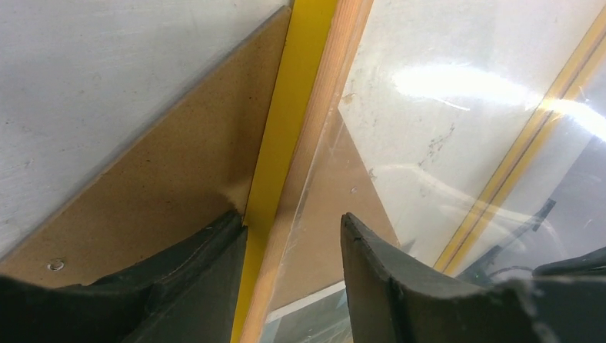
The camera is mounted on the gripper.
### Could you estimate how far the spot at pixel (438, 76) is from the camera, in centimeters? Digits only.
19.1

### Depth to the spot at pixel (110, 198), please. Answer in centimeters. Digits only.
11.0

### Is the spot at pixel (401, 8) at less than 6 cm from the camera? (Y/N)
N

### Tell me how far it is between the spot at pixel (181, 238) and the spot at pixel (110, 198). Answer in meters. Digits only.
0.037

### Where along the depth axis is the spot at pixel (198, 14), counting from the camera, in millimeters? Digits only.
98

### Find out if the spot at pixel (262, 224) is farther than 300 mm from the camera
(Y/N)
N

